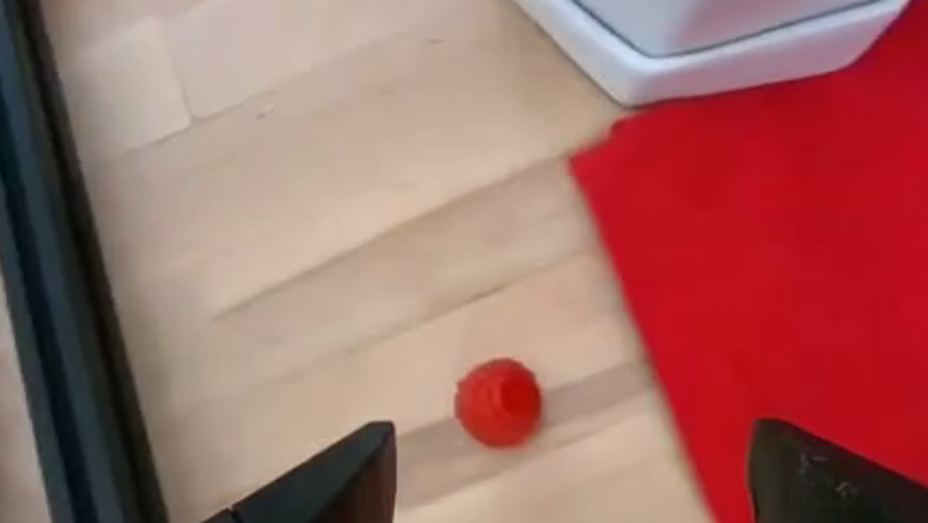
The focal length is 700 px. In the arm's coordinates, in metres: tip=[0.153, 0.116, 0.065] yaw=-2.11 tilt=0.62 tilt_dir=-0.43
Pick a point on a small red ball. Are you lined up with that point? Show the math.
Small red ball: at (499, 402)
Going straight down, the gripper lands at: (553, 481)
Offset right in the picture ≈ -0.013 m
Offset up in the picture ≈ 0.018 m
Picture right, in the arm's axes = (cos(yaw), sin(yaw)) = (cos(-2.11), sin(-2.11)) = (-0.513, -0.858)
Picture up, in the arm's axes = (-sin(yaw), cos(yaw)) = (0.858, -0.513)
Move = offset right × picture right + offset up × picture up = -0.013 × (-0.513, -0.858) + 0.018 × (0.858, -0.513) = (0.022, 0.002) m
Goal = tip + move = (0.153, 0.116) + (0.022, 0.002) = (0.175, 0.118) m
Distance to move = √(0.022² + 0.002²) = 0.022 m
Lined up (within 0.02 m)? 0.022 ≥ 0.02, so no
